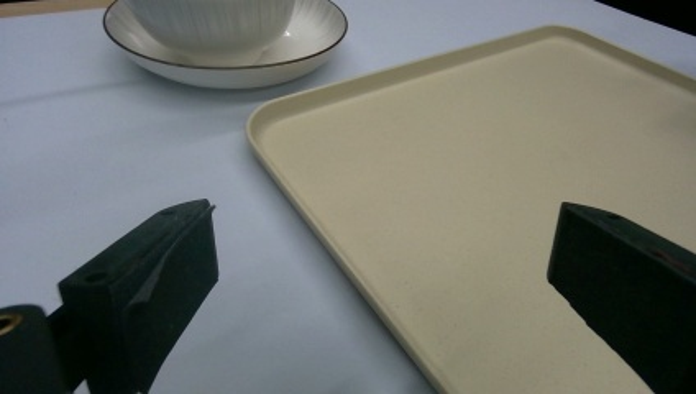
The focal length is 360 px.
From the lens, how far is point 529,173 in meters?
0.23

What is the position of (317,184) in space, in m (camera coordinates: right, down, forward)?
(-0.016, -0.007, 0.200)

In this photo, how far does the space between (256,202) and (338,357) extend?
0.09m

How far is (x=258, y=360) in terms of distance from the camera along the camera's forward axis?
0.448ft

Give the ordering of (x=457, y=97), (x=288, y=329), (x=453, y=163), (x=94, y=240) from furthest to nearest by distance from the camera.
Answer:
(x=457, y=97)
(x=453, y=163)
(x=94, y=240)
(x=288, y=329)

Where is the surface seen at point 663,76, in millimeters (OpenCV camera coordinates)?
(295, -112, 328)

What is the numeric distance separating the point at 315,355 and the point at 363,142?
0.14 meters

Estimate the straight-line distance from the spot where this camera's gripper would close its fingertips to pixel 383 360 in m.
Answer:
0.07

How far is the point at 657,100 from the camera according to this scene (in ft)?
1.01

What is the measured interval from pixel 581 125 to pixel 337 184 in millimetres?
205

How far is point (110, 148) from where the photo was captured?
8.20 inches

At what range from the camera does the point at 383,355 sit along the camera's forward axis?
14.2cm

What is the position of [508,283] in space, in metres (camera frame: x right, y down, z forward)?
(0.078, 0.042, 0.170)

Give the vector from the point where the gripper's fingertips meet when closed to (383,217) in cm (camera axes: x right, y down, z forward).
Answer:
(0.9, 0.5, 7.7)

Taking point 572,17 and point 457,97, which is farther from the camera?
point 572,17

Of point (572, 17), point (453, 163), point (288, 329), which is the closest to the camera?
point (288, 329)

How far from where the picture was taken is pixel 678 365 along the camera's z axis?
6.2cm

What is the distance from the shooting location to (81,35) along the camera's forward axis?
0.971 feet

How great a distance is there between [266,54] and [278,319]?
0.719 feet

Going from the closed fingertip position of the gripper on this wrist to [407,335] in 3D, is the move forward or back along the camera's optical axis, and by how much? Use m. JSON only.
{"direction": "forward", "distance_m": 0.027}

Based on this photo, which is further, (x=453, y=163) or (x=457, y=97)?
(x=457, y=97)

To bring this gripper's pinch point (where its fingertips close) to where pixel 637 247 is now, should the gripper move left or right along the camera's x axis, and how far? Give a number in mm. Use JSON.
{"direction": "right", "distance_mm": 47}

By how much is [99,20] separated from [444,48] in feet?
1.05

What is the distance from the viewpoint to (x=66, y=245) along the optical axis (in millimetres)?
163

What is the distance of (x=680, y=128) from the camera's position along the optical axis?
283mm

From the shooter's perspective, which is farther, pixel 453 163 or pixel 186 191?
pixel 453 163

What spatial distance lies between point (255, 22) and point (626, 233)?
221 mm
